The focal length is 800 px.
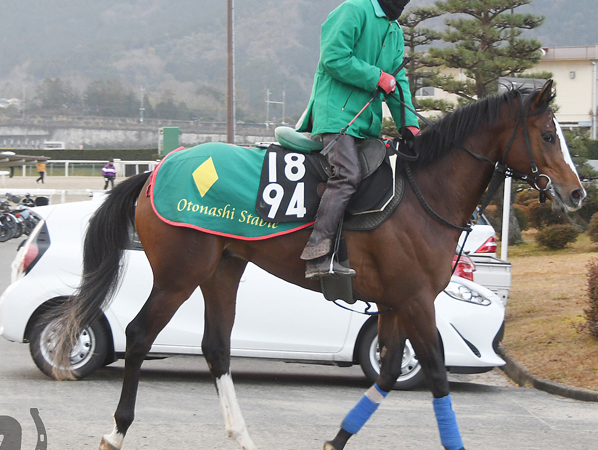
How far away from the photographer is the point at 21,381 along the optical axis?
762cm

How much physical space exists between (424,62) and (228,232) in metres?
19.5

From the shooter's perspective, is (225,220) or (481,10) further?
(481,10)

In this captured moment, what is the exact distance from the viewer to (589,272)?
375 inches

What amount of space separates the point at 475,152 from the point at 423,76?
20.1 meters

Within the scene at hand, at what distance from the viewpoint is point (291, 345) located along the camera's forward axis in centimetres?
767

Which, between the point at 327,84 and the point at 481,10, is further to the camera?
the point at 481,10

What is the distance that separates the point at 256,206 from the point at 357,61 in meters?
1.10

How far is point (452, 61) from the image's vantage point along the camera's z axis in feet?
69.2

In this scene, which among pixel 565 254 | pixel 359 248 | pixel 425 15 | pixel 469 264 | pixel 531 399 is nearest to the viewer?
pixel 359 248

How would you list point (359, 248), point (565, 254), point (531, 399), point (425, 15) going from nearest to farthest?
point (359, 248) < point (531, 399) < point (565, 254) < point (425, 15)

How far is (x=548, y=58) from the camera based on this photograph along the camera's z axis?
43892 mm

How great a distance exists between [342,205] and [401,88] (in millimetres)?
933

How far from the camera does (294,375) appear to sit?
861cm

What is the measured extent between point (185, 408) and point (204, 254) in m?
2.08

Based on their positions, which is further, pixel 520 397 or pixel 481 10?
pixel 481 10

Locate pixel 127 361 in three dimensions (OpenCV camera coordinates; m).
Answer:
(-1.09, 0.87, 5.16)

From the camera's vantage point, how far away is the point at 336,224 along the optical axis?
482 cm

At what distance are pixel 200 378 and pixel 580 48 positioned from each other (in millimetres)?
39951

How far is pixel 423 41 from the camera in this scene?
1019 inches

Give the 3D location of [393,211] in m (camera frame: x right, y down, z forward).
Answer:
(0.58, -0.09, 4.92)

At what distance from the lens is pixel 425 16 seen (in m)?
24.7

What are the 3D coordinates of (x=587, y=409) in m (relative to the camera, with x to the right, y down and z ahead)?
(2.60, 1.66, 7.16)
